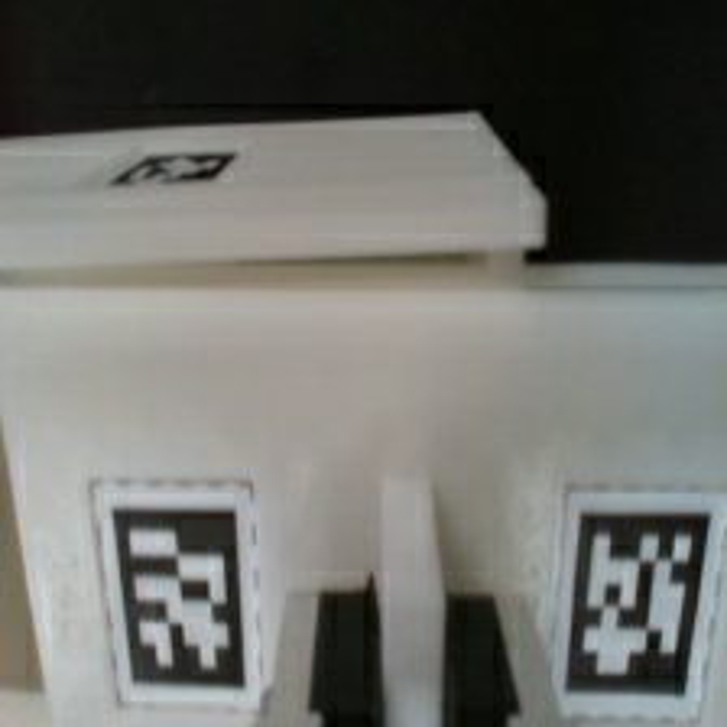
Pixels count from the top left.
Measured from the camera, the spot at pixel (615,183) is 125 millimetres away.
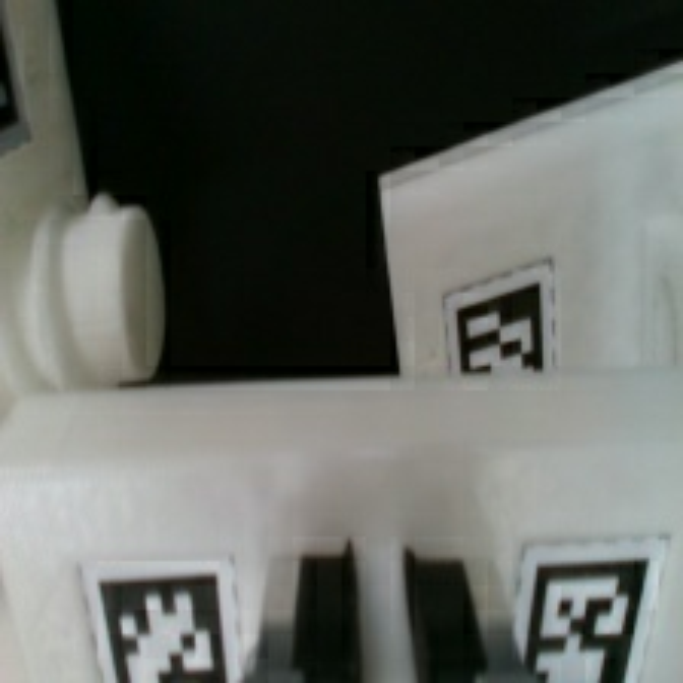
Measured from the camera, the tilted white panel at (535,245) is 111 millimetres away.
